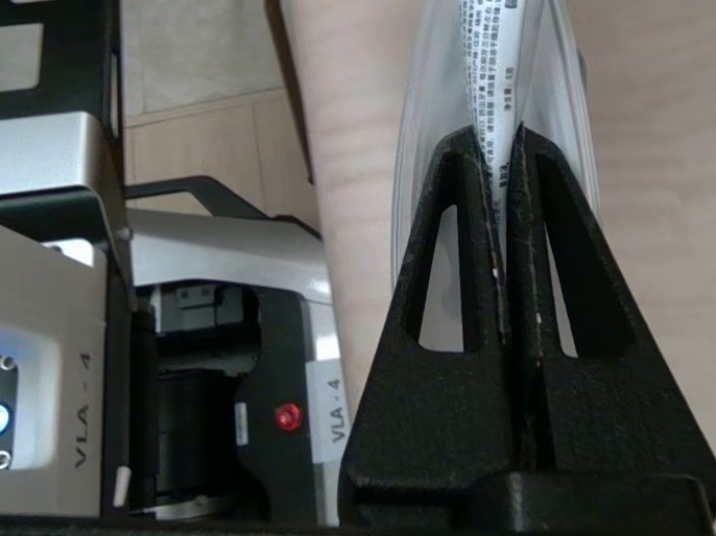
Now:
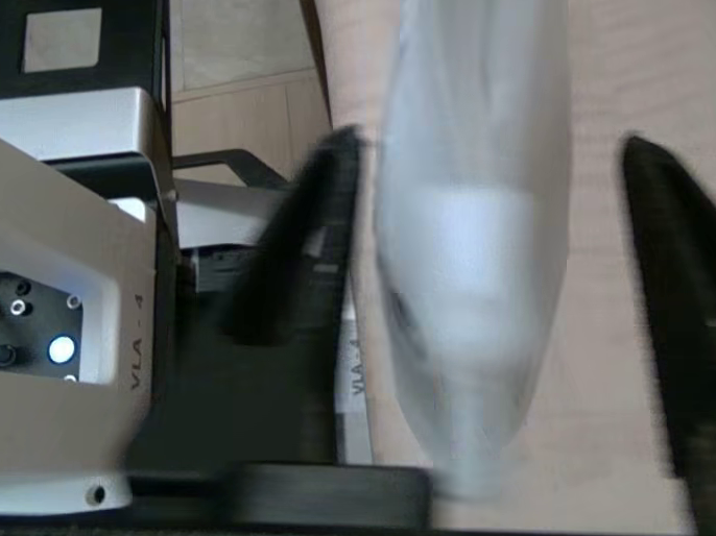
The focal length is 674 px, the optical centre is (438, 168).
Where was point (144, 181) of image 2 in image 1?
[92, 219]
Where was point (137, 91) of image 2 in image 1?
[82, 116]
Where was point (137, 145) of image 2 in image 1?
[82, 177]
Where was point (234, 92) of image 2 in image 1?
[197, 114]
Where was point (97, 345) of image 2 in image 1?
[34, 415]
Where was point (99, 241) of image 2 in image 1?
[31, 293]
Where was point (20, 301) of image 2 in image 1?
out of view
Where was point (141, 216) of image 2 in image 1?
[87, 259]
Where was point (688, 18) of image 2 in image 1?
out of view
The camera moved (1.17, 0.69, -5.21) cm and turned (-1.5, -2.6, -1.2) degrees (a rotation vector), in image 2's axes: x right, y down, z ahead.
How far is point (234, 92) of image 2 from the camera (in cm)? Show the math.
In image 1: (197, 114)
Lens distortion: small
Corrected for the turn = (197, 114) rotated by (1.5, 2.6, 1.2) degrees = (232, 92)
Shift in x = 232 - 234 = -2 px, too small to triangulate
Estimated depth ≈ 124.8 cm
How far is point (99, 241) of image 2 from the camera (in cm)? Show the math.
In image 1: (31, 293)
Lens distortion: small
Corrected for the turn = (31, 293) rotated by (1.5, 2.6, 1.2) degrees = (71, 264)
Shift in x = 71 - 99 = -28 px
Pixels from centre = 71 - 438 = -367 px
Depth = (focal length · move right - pixels from centre · move ahead) / shift = (674 · 1.17 - (-367) · (-5.21)) / (-28) = (788.58 - 1912.07) / (-28) = -1123.49 / (-28) = 40.1 cm
